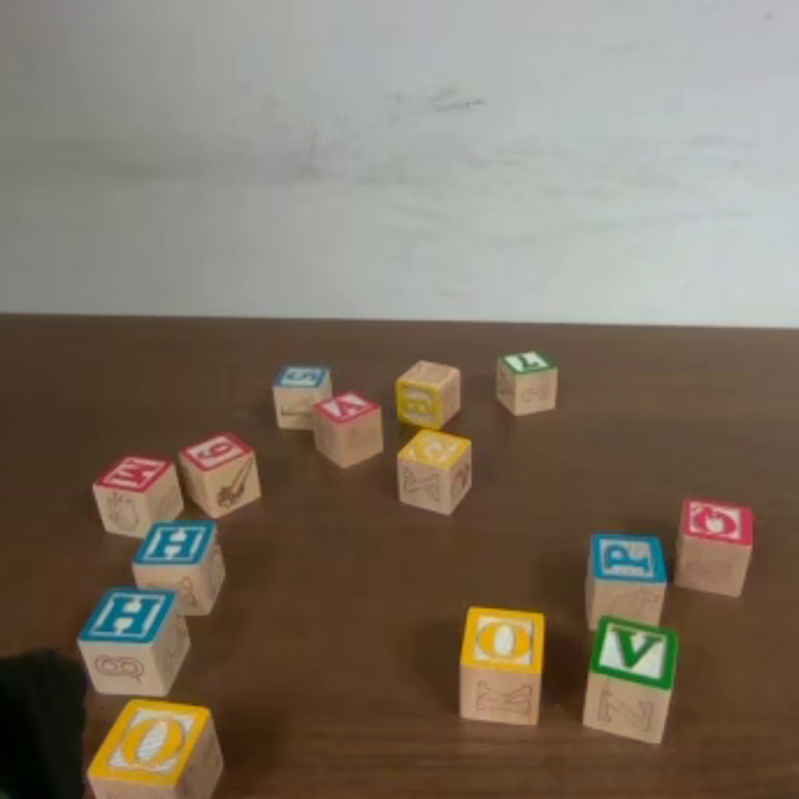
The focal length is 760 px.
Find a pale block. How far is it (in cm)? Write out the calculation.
Position in the image: (135, 491)
Opposite edges: (100, 513), (175, 476)
Size in the image = √((175 - 100)² + (513 - 476)²) = 84 px
True size ≈ 4.0 cm
Distance = focal length · true size / size in the image = 760 · 4.0 / 84 = 36.2 cm
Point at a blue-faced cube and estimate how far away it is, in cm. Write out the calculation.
Position in the image: (135, 637)
Opposite edges: (80, 642), (189, 642)
Size in the image = 189 - 80 = 109 px
True size ≈ 4.2 cm
Distance = focal length · true size / size in the image = 760 · 4.2 / 109 = 29.3 cm
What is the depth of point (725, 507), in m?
0.355
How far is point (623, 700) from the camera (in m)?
0.273
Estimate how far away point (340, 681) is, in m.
0.305
